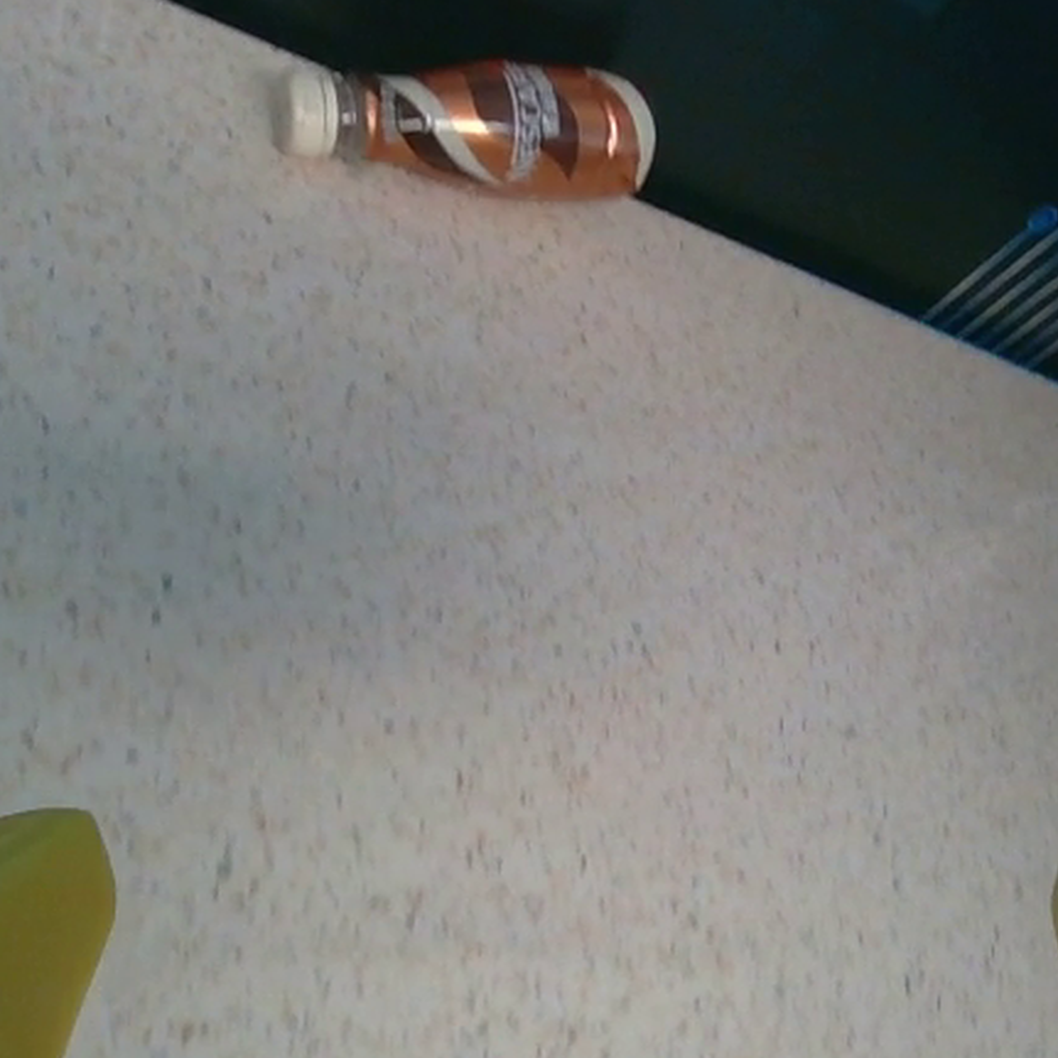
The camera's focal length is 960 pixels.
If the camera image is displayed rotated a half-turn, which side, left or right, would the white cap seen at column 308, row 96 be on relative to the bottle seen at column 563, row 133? right
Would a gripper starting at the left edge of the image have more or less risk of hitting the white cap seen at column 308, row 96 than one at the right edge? more
